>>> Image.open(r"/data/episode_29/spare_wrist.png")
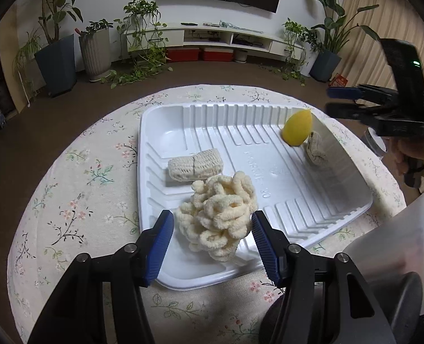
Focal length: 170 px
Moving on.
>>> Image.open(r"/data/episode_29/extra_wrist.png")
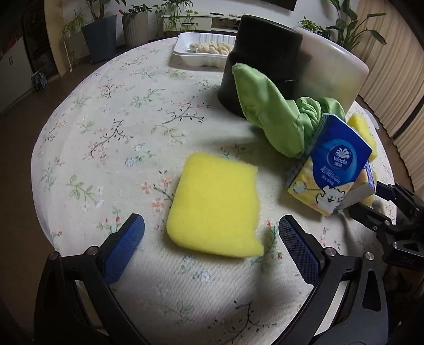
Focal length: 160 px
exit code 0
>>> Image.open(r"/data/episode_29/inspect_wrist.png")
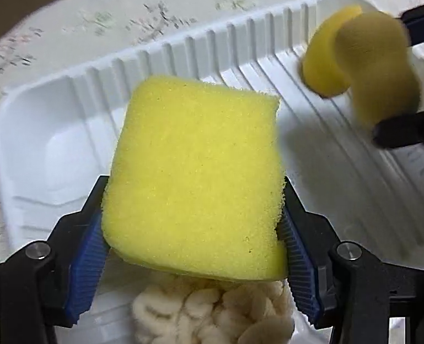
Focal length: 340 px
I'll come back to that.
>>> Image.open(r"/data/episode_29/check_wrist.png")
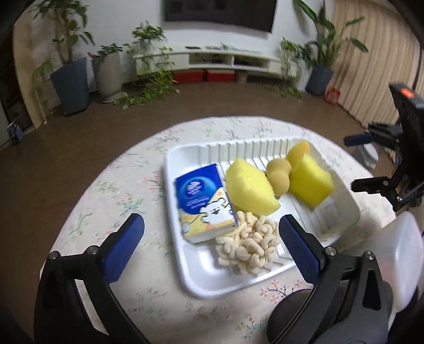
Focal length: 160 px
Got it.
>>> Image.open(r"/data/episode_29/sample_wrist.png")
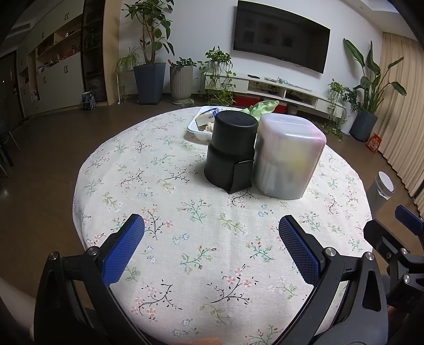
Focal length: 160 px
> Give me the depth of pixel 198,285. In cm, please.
15.6 cm
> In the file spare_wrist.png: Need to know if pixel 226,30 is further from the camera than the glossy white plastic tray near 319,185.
yes
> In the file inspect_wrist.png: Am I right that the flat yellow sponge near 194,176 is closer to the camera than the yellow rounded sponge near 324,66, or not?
yes
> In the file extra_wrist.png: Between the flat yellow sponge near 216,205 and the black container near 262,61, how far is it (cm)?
13.7 cm
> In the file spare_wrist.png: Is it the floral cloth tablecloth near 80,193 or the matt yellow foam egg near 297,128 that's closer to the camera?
the floral cloth tablecloth
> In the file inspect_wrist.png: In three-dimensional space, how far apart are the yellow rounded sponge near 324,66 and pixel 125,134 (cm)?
14.5 cm
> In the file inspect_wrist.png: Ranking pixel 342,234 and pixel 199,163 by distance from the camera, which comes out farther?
pixel 342,234
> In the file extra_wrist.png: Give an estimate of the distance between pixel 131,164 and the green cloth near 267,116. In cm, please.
12.2 cm
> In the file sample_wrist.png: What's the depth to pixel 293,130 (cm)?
21.0 cm
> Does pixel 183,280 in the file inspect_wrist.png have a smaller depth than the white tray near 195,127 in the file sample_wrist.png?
yes
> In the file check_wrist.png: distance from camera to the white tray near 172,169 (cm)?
21.1 cm
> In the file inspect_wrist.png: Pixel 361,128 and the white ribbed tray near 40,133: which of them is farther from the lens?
pixel 361,128
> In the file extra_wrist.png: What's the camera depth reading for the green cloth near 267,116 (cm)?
11.5 cm
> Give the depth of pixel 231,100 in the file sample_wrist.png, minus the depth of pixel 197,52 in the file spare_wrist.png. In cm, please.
34.9 cm
